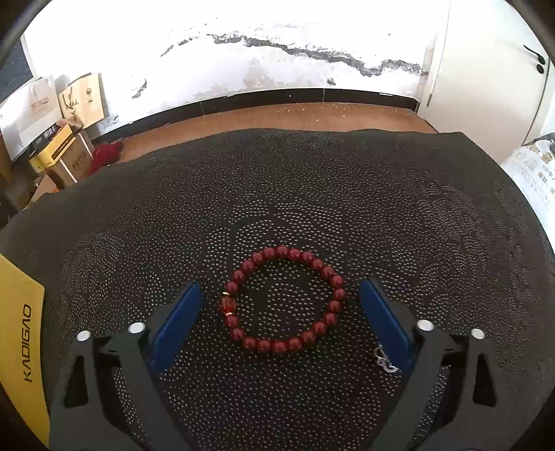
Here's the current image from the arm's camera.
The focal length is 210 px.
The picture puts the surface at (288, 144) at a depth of 19.6 centimeters.
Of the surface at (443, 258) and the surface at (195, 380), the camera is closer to the surface at (195, 380).
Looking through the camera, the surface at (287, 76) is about 106.3 centimeters away.
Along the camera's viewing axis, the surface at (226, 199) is 15.6 centimeters out.
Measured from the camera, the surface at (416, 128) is 111.8 centimeters away.
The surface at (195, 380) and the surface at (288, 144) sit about 20.3 centimeters from each other.
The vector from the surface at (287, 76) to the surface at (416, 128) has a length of 91.9 centimeters.
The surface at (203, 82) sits 100.3 centimeters from the camera.
